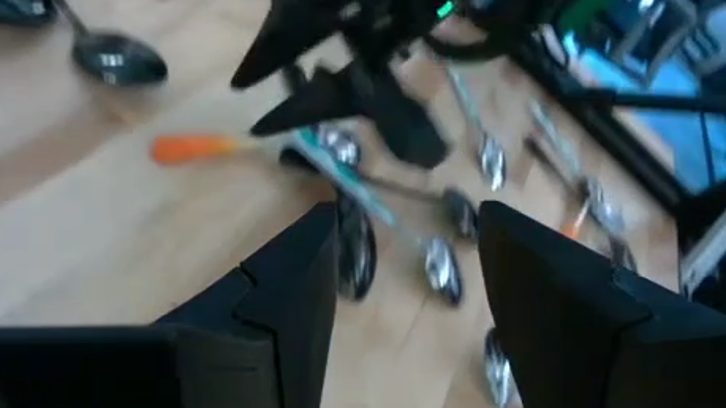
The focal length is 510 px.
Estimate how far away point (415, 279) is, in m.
0.374
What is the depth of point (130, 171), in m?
0.298
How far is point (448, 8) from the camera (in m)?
0.280
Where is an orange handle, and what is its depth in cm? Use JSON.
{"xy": [176, 149], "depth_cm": 31.9}
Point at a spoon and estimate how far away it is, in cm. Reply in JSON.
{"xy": [113, 57], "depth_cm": 31.0}
